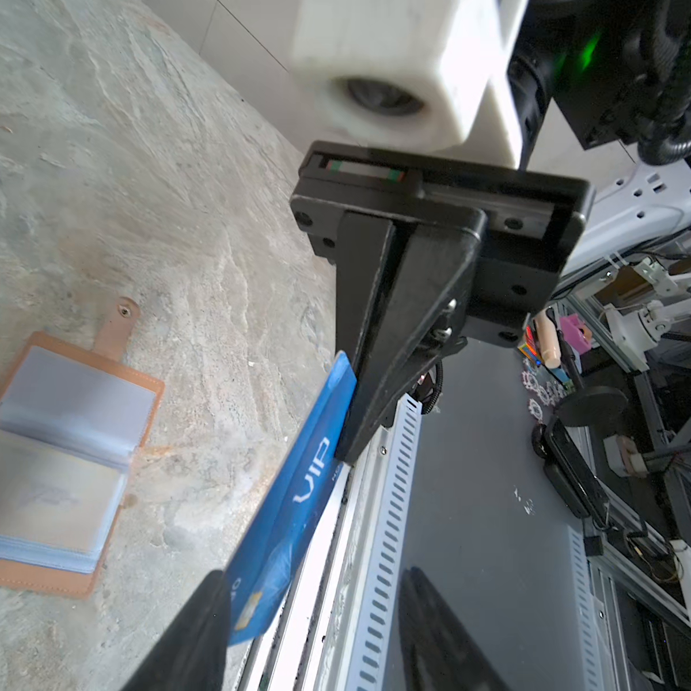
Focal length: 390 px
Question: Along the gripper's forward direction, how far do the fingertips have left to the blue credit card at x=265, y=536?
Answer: 1.1 centimetres.

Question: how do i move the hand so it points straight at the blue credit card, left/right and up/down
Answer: 1.1 centimetres to the left, 0.5 centimetres up.

